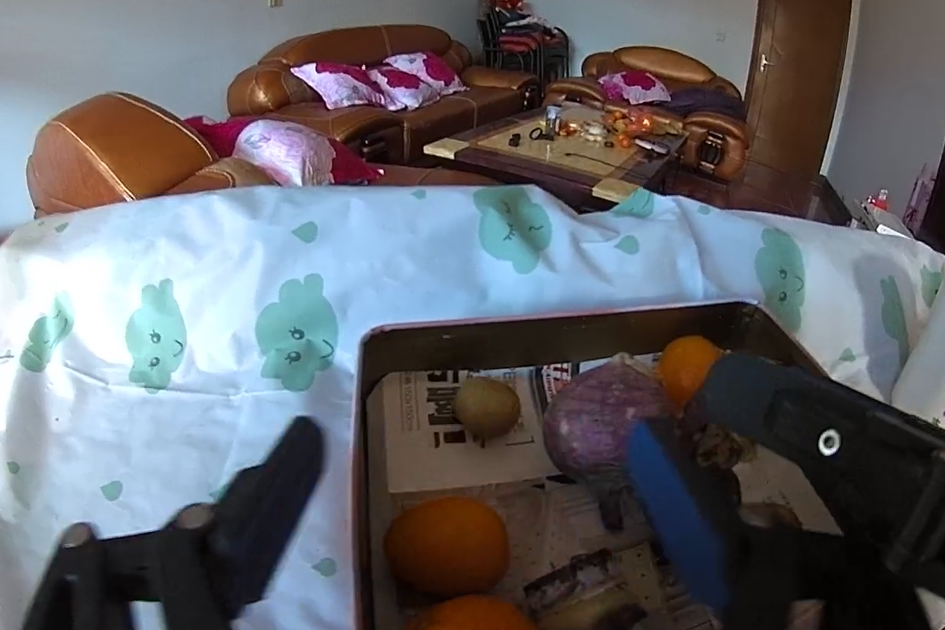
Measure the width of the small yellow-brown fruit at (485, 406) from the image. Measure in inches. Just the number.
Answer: 1
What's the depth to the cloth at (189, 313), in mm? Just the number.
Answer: 217
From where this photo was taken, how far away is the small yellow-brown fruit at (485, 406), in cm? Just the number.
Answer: 19
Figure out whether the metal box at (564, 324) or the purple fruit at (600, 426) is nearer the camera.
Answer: purple fruit
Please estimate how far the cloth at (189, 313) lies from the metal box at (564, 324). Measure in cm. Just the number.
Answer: 20
